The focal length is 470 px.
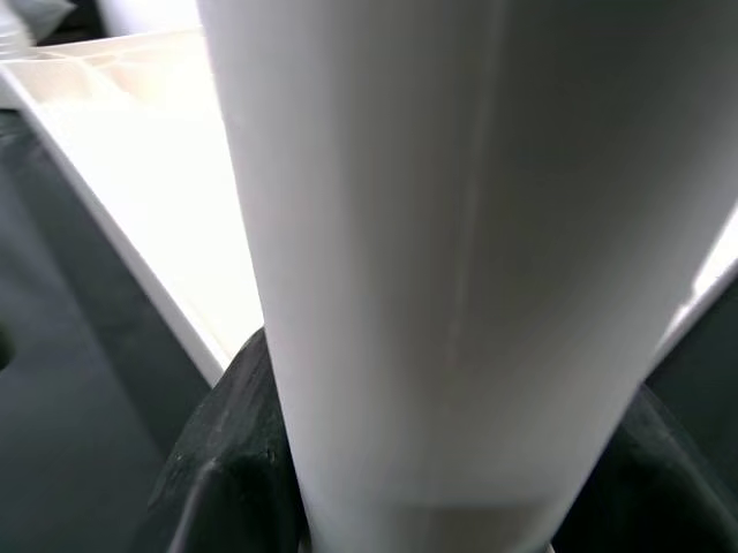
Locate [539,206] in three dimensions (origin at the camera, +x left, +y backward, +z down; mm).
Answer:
(-16, -45, -6)

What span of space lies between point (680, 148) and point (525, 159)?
1.4cm

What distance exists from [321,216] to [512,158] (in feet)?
0.066

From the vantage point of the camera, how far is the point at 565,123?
4.1 centimetres

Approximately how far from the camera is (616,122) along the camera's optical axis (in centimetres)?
4.0

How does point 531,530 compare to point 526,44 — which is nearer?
point 526,44

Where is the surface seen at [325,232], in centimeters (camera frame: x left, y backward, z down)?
(0.5, -5.1, -0.4)

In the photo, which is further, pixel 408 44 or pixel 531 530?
pixel 531 530

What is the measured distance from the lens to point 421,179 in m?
0.045

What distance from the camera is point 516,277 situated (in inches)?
1.92

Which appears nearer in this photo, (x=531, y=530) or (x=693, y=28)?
(x=693, y=28)

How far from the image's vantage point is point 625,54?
1.46 inches

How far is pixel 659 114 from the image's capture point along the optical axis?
0.132 ft

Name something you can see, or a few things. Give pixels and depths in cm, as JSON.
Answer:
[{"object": "leg", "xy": [461, 255], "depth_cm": 4.8}]

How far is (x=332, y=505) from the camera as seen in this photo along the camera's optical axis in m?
0.060

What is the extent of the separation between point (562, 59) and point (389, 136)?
0.016m

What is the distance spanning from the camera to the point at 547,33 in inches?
1.46

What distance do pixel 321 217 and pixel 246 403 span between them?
29 millimetres
